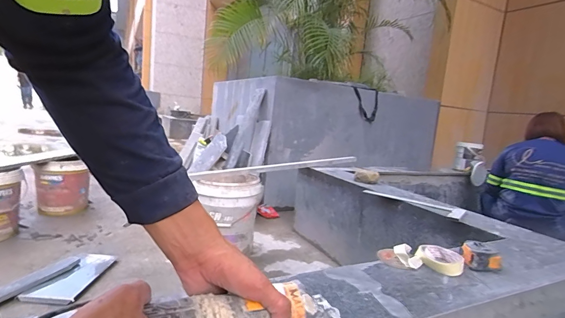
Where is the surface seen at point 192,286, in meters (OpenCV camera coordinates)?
(-0.097, 0.138, 0.359)

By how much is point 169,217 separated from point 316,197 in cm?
153.9

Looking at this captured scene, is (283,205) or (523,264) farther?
(283,205)

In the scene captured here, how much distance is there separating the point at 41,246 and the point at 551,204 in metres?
2.898

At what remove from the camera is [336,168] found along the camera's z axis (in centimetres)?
195.7

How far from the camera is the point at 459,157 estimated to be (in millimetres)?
2596

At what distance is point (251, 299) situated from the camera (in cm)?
35.0

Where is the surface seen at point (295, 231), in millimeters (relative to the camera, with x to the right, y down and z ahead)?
(77, 446, 2025)

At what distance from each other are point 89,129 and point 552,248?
106.8 centimetres

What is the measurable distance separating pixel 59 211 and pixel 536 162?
114.51 inches

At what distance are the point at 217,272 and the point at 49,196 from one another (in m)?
2.133

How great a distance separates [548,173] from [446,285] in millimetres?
1771

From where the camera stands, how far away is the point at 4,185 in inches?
64.64

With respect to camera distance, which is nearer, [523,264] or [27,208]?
[523,264]

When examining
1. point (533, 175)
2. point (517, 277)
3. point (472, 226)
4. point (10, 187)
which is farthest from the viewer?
point (533, 175)

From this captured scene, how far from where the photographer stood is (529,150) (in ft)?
6.411

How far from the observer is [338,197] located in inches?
65.08

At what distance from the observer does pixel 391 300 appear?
55.2cm

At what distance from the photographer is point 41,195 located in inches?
79.41

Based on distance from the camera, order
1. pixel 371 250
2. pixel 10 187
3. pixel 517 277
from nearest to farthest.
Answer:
pixel 517 277
pixel 371 250
pixel 10 187

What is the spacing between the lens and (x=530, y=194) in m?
1.943

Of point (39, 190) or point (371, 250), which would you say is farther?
point (39, 190)

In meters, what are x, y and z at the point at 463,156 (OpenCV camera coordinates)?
(1.407, -0.017, 2.574)
